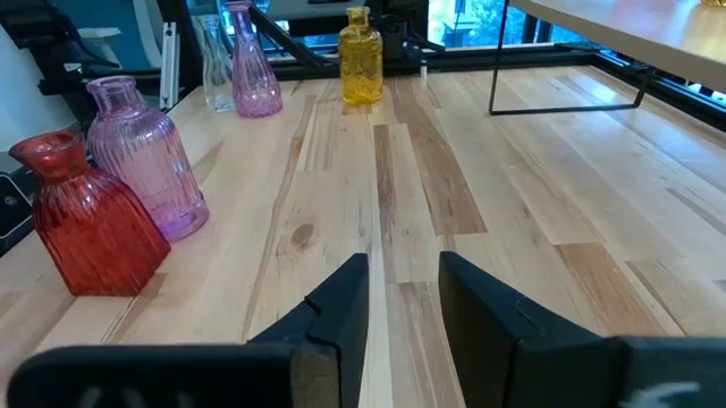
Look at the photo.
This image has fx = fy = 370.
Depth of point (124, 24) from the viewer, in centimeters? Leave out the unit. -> 152.4
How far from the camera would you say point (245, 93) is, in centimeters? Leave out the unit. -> 51.7
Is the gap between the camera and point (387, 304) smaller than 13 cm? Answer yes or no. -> No.
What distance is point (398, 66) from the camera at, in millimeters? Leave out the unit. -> 661
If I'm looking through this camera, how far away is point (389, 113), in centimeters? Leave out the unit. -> 52.4
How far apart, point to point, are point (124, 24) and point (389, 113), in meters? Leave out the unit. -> 1.583
